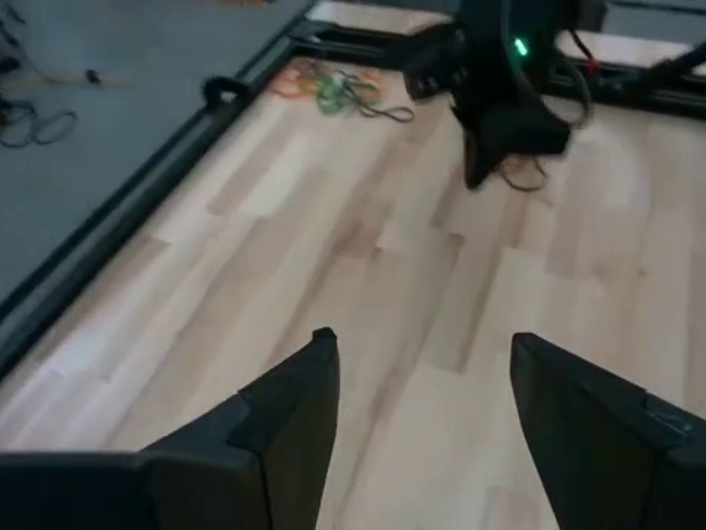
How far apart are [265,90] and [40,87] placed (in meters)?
2.296

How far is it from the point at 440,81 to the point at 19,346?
0.466 m

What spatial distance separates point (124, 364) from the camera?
0.468 meters

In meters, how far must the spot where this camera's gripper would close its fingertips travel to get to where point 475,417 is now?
0.316

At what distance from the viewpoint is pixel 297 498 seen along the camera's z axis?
0.074 meters

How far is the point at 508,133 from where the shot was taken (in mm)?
328

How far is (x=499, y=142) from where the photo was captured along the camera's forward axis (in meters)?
0.332

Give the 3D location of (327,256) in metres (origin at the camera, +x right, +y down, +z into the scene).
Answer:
(-0.027, -0.009, 0.517)

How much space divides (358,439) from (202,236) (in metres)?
0.298

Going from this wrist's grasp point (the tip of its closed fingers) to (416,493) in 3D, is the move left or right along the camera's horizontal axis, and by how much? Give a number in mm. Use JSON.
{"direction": "right", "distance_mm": 33}

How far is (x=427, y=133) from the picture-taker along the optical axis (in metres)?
0.619

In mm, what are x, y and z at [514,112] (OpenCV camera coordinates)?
(117, -111, 339)

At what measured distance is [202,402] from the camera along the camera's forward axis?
43.3 cm

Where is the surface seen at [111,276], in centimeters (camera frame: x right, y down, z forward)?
(-26.5, 1.2, 53.8)

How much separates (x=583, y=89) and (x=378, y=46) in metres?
0.314

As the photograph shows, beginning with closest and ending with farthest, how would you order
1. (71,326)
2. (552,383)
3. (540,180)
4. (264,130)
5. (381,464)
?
(552,383) → (381,464) → (71,326) → (540,180) → (264,130)

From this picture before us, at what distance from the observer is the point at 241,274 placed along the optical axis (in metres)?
0.517

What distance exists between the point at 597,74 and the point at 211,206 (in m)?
0.532

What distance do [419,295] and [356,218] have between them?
12.6 cm

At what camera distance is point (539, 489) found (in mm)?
353

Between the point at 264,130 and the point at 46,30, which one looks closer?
the point at 264,130

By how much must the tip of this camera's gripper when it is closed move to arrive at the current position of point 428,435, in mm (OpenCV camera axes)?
(46, 121, 281)

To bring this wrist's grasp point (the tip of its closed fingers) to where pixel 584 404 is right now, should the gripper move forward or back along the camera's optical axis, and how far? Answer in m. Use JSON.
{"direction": "back", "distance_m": 0.037}

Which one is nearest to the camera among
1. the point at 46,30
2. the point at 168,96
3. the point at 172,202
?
the point at 172,202

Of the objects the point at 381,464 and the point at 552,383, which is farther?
the point at 381,464

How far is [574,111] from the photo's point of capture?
0.612 m

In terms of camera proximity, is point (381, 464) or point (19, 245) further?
point (19, 245)
